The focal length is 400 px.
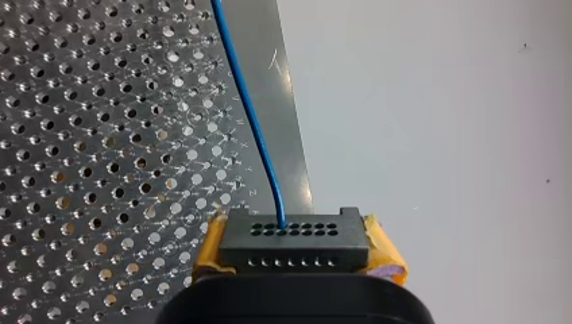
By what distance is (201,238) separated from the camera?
0.329 meters

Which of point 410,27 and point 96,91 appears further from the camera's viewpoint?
point 410,27

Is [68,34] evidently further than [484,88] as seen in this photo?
No

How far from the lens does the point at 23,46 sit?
0.304m

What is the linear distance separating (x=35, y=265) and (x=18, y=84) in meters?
0.135

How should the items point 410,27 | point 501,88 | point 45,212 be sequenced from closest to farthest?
point 45,212 < point 410,27 < point 501,88

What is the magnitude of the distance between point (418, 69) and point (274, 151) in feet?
0.563

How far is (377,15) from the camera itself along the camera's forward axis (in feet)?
1.270

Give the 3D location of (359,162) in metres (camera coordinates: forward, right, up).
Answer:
(0.387, 0.068, 0.010)

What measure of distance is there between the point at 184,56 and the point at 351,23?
0.159m

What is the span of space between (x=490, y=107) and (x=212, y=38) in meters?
0.286

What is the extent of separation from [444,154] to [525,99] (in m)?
0.113

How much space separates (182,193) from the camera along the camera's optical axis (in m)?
0.326

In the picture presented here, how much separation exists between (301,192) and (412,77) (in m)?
0.163

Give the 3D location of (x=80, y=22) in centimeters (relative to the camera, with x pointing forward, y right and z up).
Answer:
(31.2, -15.9, 11.6)

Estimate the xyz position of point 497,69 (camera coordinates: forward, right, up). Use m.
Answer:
(0.421, 0.216, 0.107)

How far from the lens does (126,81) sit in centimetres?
31.9

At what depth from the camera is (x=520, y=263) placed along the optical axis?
43.0 centimetres

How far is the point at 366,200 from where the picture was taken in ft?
1.277

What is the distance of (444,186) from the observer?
408mm

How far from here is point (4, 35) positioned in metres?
0.301

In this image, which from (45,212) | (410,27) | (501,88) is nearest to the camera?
(45,212)

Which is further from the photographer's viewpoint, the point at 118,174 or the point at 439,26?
the point at 439,26
